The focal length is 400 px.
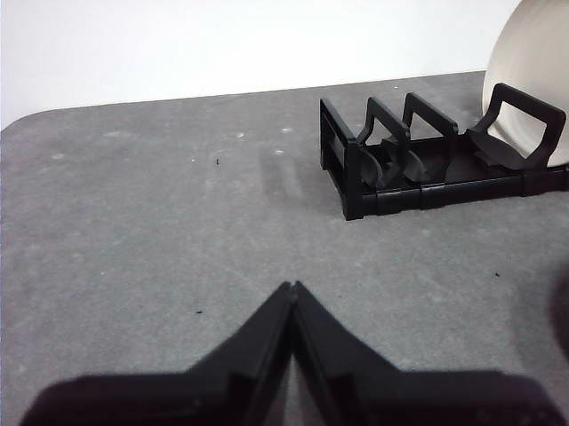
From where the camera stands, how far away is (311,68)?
73.9cm

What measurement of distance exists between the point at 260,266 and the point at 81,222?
19.6cm

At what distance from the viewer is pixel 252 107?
0.666m

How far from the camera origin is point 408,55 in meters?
0.748

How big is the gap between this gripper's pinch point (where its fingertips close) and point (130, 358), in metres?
0.182

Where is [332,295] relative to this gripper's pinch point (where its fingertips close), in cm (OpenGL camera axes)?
(2.9, -3.0, -17.3)

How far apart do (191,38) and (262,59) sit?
0.124 meters

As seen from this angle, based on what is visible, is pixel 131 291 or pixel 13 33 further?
pixel 13 33

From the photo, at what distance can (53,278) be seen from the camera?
12.91 inches

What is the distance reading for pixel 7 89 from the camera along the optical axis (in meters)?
0.695

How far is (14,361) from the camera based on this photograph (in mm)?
261

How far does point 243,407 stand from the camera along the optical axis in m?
0.064

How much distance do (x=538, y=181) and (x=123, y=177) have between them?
439 millimetres

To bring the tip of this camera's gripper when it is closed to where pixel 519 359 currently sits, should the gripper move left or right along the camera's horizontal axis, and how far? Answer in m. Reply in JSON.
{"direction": "right", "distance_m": 0.135}

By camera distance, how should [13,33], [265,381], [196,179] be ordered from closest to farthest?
[265,381], [196,179], [13,33]

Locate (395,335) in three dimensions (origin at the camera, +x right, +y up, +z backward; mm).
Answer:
(67, -79, -263)

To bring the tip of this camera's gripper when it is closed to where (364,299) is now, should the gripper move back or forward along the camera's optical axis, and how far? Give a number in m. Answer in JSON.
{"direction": "forward", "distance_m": 0.167}

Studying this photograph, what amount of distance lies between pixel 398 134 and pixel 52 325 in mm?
312

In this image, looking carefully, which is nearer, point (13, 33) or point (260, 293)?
point (260, 293)

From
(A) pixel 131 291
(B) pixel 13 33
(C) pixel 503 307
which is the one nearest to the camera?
(C) pixel 503 307

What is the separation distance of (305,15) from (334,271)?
535 mm

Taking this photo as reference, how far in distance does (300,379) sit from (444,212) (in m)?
0.299

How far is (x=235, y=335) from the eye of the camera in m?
0.094

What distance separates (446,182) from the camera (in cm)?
38.2

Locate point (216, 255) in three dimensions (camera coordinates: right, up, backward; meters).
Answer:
(-0.063, -0.035, -0.341)

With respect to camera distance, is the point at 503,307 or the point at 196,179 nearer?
the point at 503,307

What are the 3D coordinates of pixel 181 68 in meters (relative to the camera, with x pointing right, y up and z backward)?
(-0.192, 0.255, -0.712)
